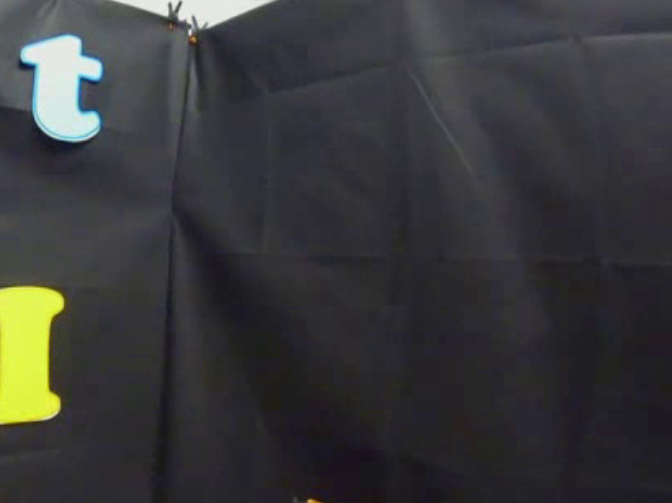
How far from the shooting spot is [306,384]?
39.96 inches

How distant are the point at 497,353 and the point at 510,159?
0.331m

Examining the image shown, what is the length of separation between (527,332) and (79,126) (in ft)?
3.326

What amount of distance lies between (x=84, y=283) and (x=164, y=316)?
24.7cm

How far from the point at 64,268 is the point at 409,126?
2.589 feet

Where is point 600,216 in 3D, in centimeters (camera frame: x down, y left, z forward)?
(-6.2, -39.2, 71.2)

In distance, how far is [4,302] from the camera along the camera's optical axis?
934mm

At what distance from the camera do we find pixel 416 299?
2.905 feet

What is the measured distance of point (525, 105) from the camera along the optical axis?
783 mm

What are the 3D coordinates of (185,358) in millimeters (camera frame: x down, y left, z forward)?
(300, 358, 1241)

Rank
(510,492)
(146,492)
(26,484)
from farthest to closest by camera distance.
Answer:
(146,492) → (26,484) → (510,492)

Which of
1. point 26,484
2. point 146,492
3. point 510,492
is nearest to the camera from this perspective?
point 510,492

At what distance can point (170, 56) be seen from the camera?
1.323m

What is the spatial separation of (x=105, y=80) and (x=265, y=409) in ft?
3.130

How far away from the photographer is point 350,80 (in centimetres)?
100.2

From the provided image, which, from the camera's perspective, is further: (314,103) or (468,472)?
(314,103)

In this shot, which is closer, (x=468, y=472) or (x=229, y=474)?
(x=468, y=472)

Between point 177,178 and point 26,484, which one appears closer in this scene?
point 26,484

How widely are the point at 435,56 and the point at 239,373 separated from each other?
842 millimetres

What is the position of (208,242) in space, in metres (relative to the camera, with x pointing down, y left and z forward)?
(-0.026, 0.301, 1.249)

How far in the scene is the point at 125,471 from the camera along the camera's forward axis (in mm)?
1160

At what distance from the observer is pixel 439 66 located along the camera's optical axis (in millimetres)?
875

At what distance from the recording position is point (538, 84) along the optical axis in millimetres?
768
